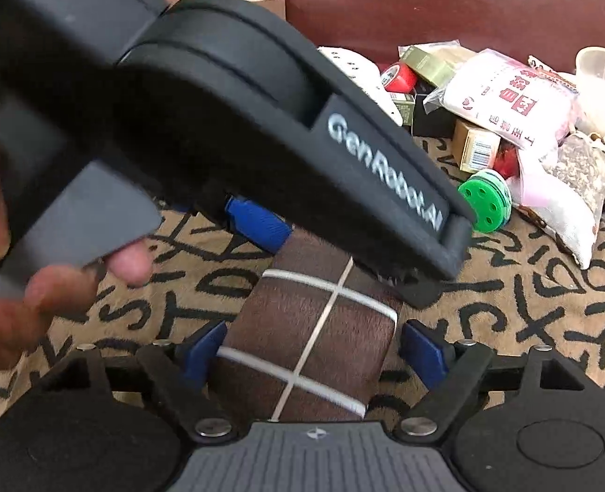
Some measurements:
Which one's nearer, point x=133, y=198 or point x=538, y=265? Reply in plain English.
The nearer one is point x=133, y=198.
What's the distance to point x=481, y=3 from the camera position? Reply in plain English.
Looks like 289 mm.
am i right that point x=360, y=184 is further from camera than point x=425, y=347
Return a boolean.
False
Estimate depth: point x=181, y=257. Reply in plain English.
Roughly 195 mm.
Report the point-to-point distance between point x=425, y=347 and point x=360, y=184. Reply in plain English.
It's about 67 mm.
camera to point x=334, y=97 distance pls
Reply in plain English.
That's 55 mm.
